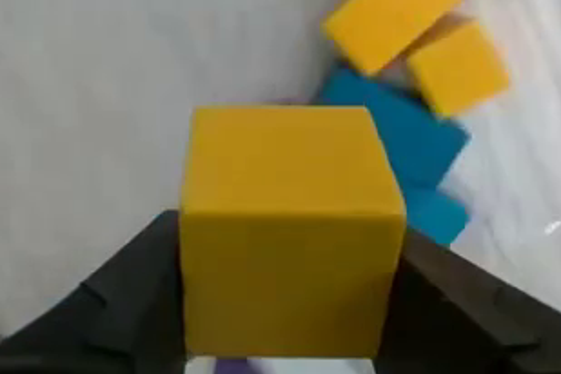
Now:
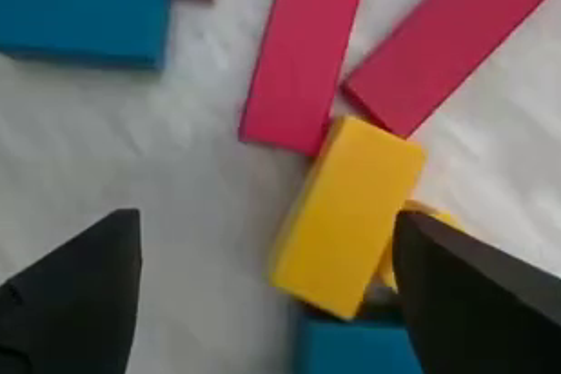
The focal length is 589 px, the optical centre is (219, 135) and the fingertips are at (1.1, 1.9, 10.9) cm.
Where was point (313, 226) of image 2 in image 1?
[368, 0]
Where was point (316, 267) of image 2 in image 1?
[357, 32]
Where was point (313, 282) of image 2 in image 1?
[351, 41]
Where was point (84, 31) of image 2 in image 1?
out of view
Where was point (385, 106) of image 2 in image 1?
out of view
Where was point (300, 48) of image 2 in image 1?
out of view
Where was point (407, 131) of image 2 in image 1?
out of view
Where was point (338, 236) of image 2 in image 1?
[387, 14]
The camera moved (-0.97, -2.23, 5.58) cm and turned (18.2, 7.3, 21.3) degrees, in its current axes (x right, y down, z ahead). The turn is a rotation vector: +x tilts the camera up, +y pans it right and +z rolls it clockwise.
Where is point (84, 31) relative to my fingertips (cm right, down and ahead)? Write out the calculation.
Same point in image 1: out of view, so can't triangulate
Depth ≈ 19.6 cm
Right of the camera = (x − centre x) × depth / focal length = (84 − 219) × 19.6 / 589 = -4.5 cm
Down from the camera = (y − centre y) × depth / focal length = (31 − 135) × 19.6 / 589 = -3.5 cm
Offset = (right, down, depth) − fingertips = (-4.5, -3.5, 19.6) − (1.1, 1.9, 10.9) = (-5.6, -5.4, 8.7) cm
Would closing now pinch that exact spot? no
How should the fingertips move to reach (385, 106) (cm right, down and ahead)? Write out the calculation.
Same point in image 1: out of view, so can't triangulate
Depth ≈ 20.5 cm
Right of the camera = (x − centre x) × depth / focal length = (385 − 219) × 20.5 / 589 = 5.8 cm
Down from the camera = (y − centre y) × depth / focal length = (106 − 135) × 20.5 / 589 = -1.0 cm
Offset = (right, down, depth) − fingertips = (5.8, -1.0, 20.5) − (1.1, 1.9, 10.9) = (4.7, -2.9, 9.6) cm
Would closing now pinch that exact spot? no
